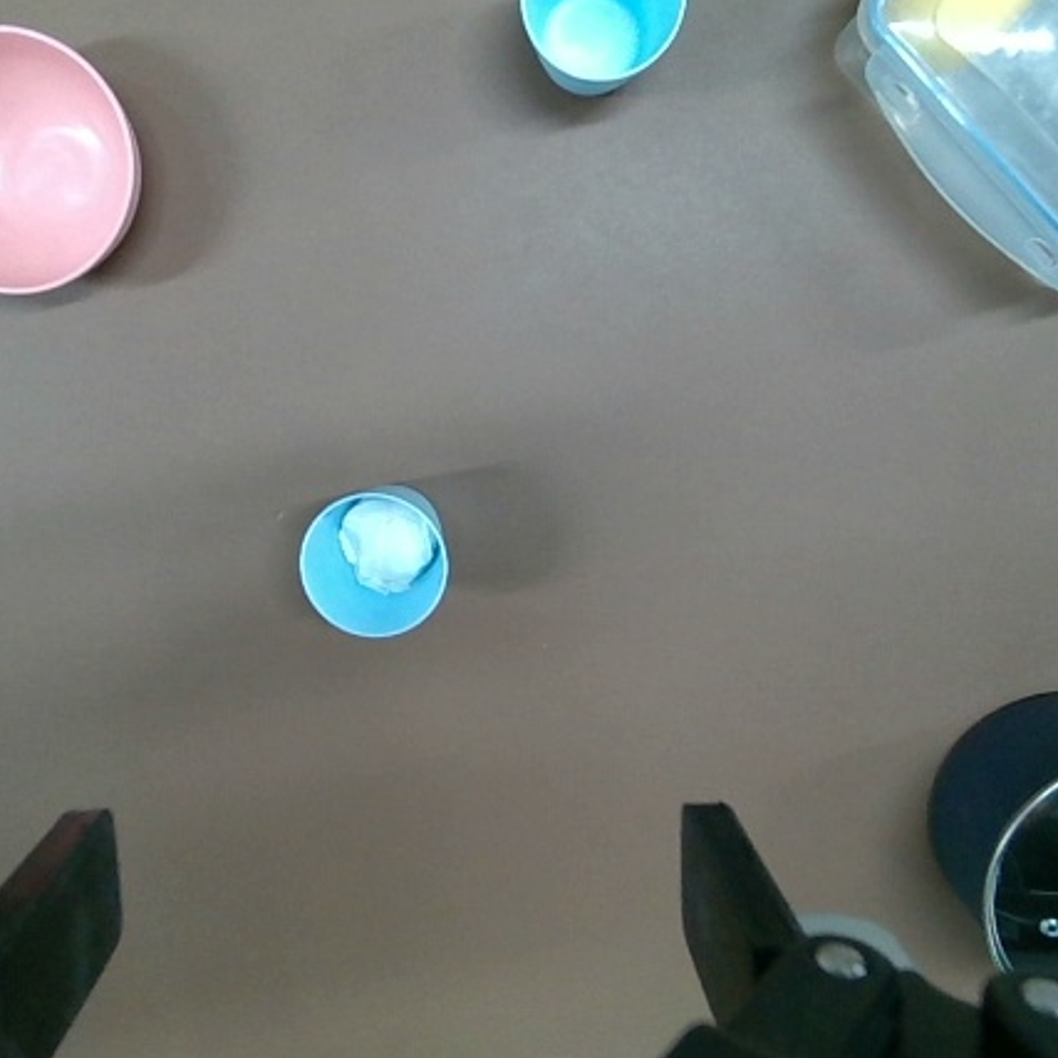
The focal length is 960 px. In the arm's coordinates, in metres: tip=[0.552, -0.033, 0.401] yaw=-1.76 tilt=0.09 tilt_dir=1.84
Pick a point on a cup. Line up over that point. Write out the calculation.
Cup: at (353, 608)
Going straight down, the gripper lands at: (498, 463)
Error right in the image ≈ -0.081 m
Error up in the image ≈ -0.077 m
Image right, in the arm's axes = (cos(yaw), sin(yaw)) = (cos(-1.76), sin(-1.76)) = (-0.188, -0.982)
Image up, in the arm's axes = (-sin(yaw), cos(yaw)) = (0.982, -0.188)
Move = error right × image right + error up × image up = -0.081 × (-0.188, -0.982) + (-0.077) × (0.982, -0.188) = (-0.060, 0.094) m
Goal = tip + move = (0.552, -0.033) + (-0.060, 0.094) = (0.492, 0.061) m
Length of the move = √((-0.060)² + 0.094²) = 0.112 m
Lined up to begin with (within 0.02 m)? 0.112 ≥ 0.02, so no
